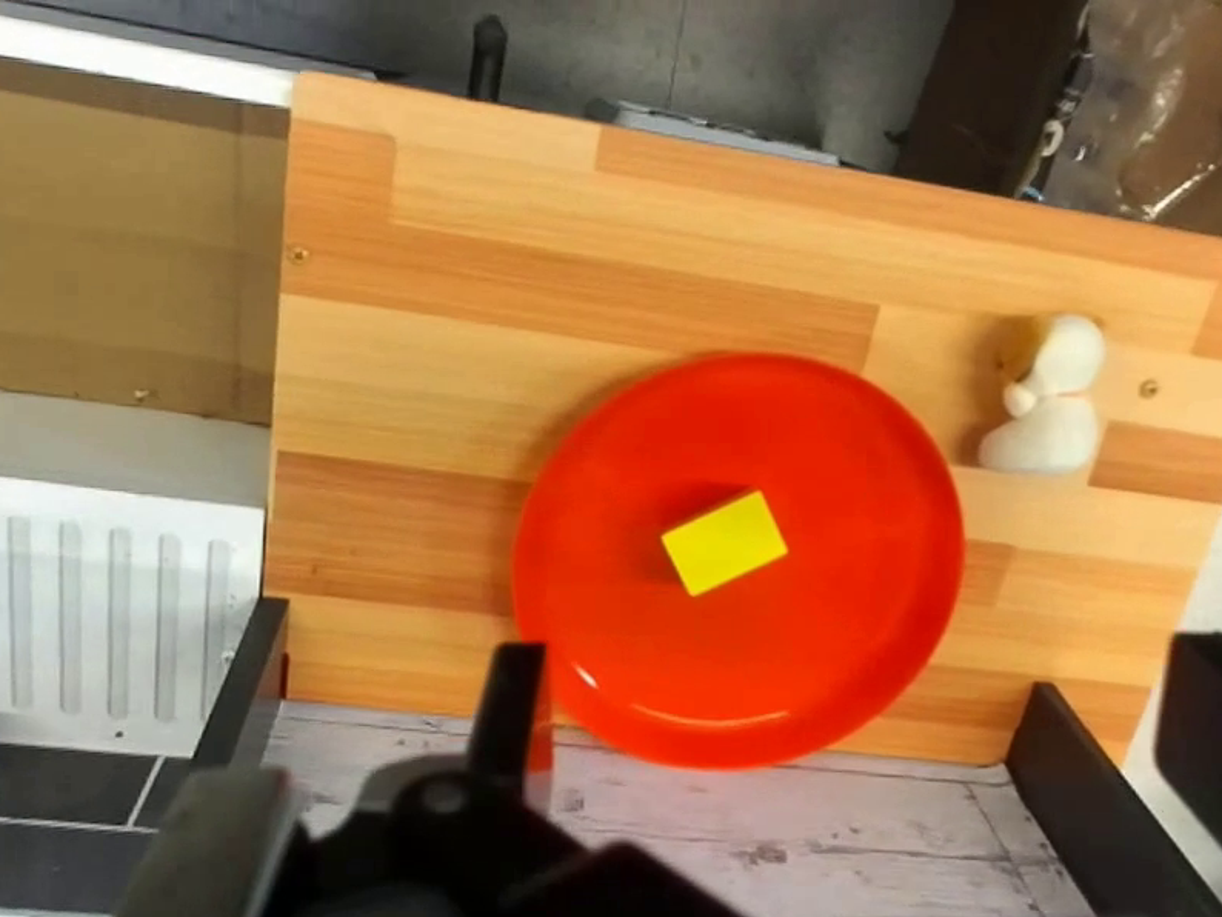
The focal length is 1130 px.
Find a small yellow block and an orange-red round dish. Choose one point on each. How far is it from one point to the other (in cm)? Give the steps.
Small yellow block: at (725, 542), depth ~ 44.4 cm
Orange-red round dish: at (824, 654), depth ~ 49.0 cm
Offset in the image plane ~ 6.6 cm
Depth offset = 49.0 - 44.4 = 4.6 cm
Distance = sqrt(offset in the image plane**2 + depth offset**2) = sqrt(6.6**2 + 4.6**2) = 8.0 cm
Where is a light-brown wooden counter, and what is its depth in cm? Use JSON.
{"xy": [485, 354], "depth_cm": 42.8}
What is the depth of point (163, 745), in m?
0.48
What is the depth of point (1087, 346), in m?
0.42
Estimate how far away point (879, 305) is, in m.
0.44
